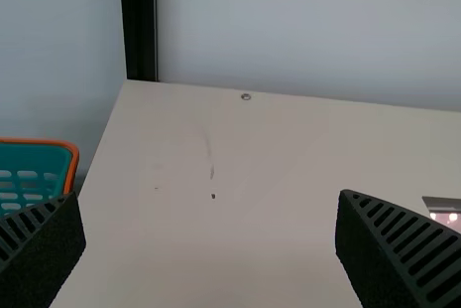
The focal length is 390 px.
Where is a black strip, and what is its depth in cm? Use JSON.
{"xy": [136, 32], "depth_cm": 49.8}
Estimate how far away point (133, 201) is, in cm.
37.0
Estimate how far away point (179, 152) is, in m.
0.432
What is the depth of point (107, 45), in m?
0.549
